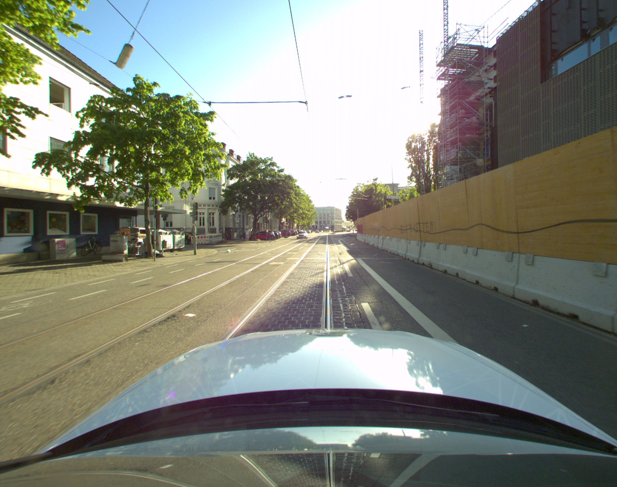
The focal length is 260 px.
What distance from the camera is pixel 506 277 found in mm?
6042

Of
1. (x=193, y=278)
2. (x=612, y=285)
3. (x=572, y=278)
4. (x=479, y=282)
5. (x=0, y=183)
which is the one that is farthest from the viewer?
(x=0, y=183)

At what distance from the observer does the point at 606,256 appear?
12.6ft

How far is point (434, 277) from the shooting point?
807cm

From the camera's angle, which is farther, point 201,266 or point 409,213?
point 409,213

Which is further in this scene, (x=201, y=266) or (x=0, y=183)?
(x=0, y=183)

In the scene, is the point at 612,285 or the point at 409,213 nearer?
the point at 612,285

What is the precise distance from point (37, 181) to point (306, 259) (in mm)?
14556

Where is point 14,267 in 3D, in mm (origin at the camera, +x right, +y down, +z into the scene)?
(-12175, 944, 11817)

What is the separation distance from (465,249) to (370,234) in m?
18.7

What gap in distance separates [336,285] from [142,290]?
5.04 meters

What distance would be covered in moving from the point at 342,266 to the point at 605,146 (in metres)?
8.12

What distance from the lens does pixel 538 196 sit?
5.00 meters

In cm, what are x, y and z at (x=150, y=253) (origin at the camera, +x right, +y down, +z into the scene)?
(-921, 55, 1618)

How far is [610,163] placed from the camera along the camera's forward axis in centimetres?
362

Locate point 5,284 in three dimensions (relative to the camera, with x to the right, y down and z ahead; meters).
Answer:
(-9.20, 1.20, 8.73)

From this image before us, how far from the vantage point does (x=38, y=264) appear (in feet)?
41.7

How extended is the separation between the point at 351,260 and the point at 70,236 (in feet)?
54.0

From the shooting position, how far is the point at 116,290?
7.26m

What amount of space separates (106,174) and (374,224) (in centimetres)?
1874

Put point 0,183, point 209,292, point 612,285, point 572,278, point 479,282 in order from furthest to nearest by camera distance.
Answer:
point 0,183 → point 479,282 → point 209,292 → point 572,278 → point 612,285

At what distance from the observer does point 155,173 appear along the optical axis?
637 inches

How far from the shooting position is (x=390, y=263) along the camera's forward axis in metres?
11.3
